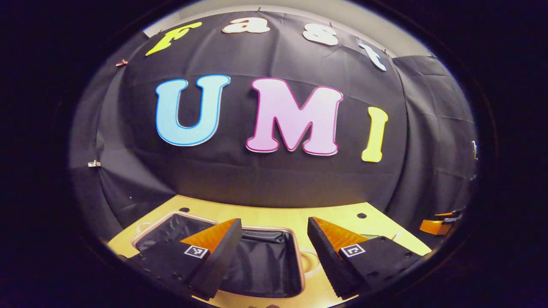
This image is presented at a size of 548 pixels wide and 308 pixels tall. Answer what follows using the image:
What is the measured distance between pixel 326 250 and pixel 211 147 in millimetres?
516

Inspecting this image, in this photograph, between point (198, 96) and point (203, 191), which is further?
point (203, 191)

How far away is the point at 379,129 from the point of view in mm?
523

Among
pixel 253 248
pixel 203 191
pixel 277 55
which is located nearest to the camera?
pixel 253 248

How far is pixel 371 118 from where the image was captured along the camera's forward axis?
20.00 inches

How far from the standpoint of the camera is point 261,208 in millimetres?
608

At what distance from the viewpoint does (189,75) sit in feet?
1.33

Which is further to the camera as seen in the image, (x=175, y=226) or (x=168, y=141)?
(x=168, y=141)

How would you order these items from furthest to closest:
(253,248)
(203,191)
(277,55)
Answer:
(203,191) > (277,55) > (253,248)

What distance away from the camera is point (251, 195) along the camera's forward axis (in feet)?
1.90

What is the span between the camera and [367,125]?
0.51 metres

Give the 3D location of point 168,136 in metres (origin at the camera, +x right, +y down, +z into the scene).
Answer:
(-0.444, -0.096, 0.452)

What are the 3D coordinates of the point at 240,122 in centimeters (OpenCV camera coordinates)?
(-11.9, -13.9, 47.7)

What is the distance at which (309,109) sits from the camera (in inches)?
18.87

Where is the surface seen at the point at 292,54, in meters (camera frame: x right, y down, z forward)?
(0.083, -0.501, 0.429)

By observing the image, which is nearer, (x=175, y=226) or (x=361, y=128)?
(x=175, y=226)

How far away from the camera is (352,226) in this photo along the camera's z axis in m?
0.47

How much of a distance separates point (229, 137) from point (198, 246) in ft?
1.49

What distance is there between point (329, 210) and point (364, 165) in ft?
1.01

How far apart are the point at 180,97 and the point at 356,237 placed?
0.67m

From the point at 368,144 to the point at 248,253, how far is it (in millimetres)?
693

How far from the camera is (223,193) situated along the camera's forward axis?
22.47 inches

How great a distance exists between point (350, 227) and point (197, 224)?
62.4cm
